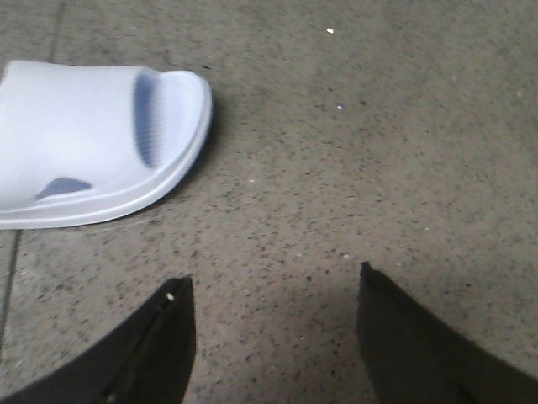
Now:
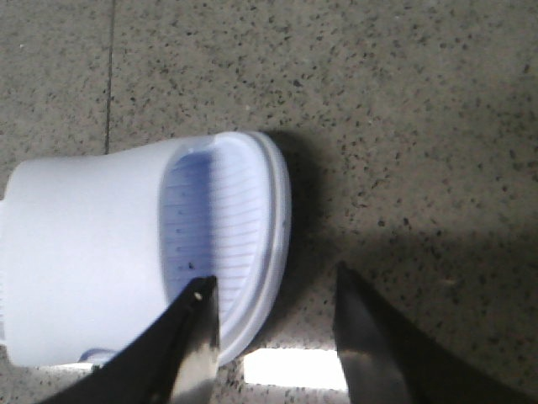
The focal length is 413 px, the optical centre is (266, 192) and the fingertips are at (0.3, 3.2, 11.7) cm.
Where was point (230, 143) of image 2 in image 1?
[172, 79]
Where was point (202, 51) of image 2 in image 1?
[137, 45]
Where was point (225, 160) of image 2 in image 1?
[168, 89]
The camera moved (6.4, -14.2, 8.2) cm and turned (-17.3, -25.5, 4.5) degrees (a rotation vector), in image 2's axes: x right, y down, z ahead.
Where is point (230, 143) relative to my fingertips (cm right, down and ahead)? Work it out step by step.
Same point in image 1: (172, 79)
Lens distortion: small
Without the rotation = (172, 79) rotated by (17.3, 25.5, -4.5) degrees = (345, -71)
Parallax in y = -71 - 143 = -214 px
Pixels from centre = -71 - 192 = -263 px
Depth = (focal length * move down - pixels from centre * move ahead) / parallax = (413 * (-14.2) - (-263) * 8.2) / (-214) = (-5864.6 - (-2156.6)) / (-214) = -3708 / (-214) = 17.3 cm
Right of the camera = (x - centre x) * depth / focal length = (230 - 266) * 17.3 / 413 = -1.5 cm
Down from the camera = (y - centre y) * depth / focal length = (143 - 192) * 17.3 / 413 = -2.1 cm
From the fingertips = (right, down, depth) - fingertips = (-1.5, -2.1, 17.3) - (0.3, 3.2, 11.7) = (-1.8, -5.3, 5.6) cm
Would the fingertips close on that exact spot? no
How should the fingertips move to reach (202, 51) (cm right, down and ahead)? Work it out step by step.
Same point in image 1: (137, 45)
Lens distortion: small
Without the rotation = (137, 45) rotated by (17.3, 25.5, -4.5) degrees = (303, -102)
Parallax in y = -102 - 51 = -153 px
Pixels from centre = -102 - 192 = -294 px
Depth = (focal length * move down - pixels from centre * move ahead) / parallax = (413 * (-14.2) - (-294) * 8.2) / (-153) = (-5864.6 - (-2410.8)) / (-153) = -3453.8 / (-153) = 22.6 cm
Right of the camera = (x - centre x) * depth / focal length = (202 - 266) * 22.6 / 413 = -3.5 cm
Down from the camera = (y - centre y) * depth / focal length = (51 - 192) * 22.6 / 413 = -7.7 cm
From the fingertips = (right, down, depth) - fingertips = (-3.5, -7.7, 22.6) - (0.3, 3.2, 11.7) = (-3.8, -10.9, 10.9) cm
Would the fingertips close on that exact spot? no
